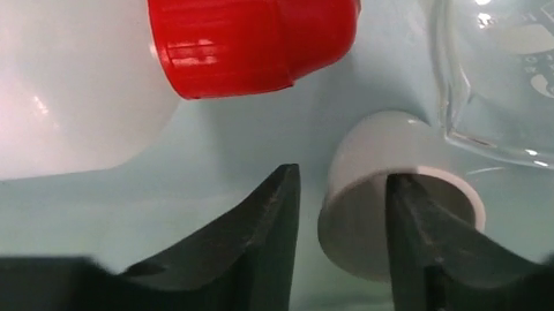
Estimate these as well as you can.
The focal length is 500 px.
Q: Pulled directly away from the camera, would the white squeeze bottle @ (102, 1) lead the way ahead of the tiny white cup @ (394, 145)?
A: No.
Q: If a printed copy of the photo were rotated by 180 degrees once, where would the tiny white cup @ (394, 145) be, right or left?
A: Left.
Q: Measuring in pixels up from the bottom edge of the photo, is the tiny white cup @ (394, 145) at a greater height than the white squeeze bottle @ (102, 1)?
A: No.
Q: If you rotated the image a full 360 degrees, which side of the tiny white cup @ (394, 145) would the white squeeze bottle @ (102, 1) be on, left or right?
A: Left.
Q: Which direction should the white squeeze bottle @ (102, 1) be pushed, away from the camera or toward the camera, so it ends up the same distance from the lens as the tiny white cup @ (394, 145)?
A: Away from the camera.
